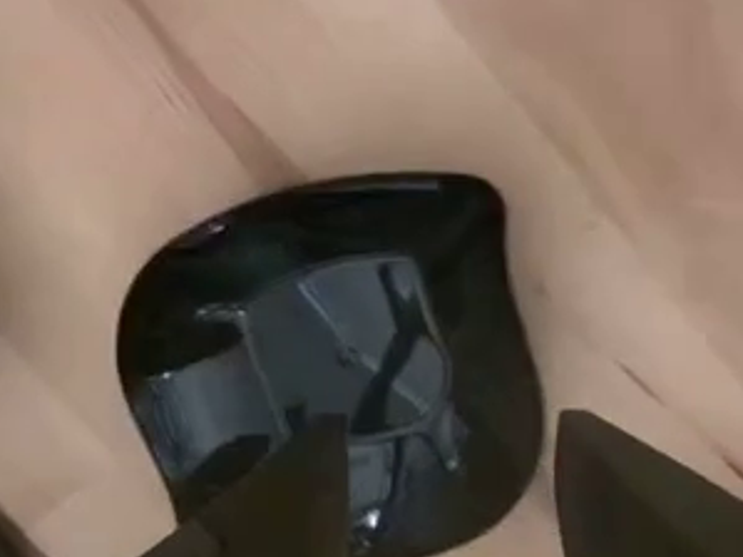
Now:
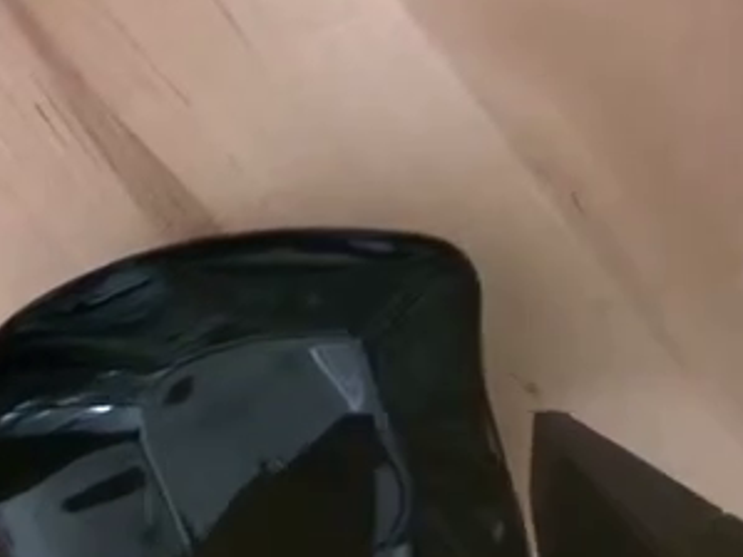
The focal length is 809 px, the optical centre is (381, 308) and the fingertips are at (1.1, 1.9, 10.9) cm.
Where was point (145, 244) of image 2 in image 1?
[249, 192]
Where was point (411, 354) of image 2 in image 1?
[454, 269]
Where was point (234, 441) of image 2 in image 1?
[318, 341]
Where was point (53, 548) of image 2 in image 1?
[212, 413]
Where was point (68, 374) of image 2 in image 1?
[198, 293]
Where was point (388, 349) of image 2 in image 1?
[436, 266]
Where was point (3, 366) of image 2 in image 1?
[151, 289]
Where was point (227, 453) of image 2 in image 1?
[312, 351]
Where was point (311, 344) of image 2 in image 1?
[379, 264]
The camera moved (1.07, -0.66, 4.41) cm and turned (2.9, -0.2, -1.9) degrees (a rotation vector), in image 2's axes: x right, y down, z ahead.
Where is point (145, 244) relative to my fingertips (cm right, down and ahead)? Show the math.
Same point in image 1: (249, 192)
Lens distortion: small
Corrected for the turn = (249, 192) rotated by (-2.9, 0.2, 1.9) degrees = (256, 229)
Shift in x = 256 − 145 = 111 px
Pixels from centre = 256 − 381 = -125 px
Depth = (focal length × move right − pixels from centre × move ahead) ÷ shift = (809 × 1.07 − (-125) × 4.41) ÷ 111 = (865.63 − (-551.25)) ÷ 111 = 1416.88 ÷ 111 = 12.8 cm
Right of the camera = (x − centre x) × depth ÷ focal length = (145 − 381) × 12.8 ÷ 809 = -3.7 cm
Down from the camera = (y − centre y) × depth ÷ focal length = (244 − 308) × 12.8 ÷ 809 = -1.0 cm
Offset = (right, down, depth) − fingertips = (-3.7, -1.0, 12.8) − (1.1, 1.9, 10.9) = (-4.8, -2.9, 1.9) cm
Would the fingertips close on that exact spot? no
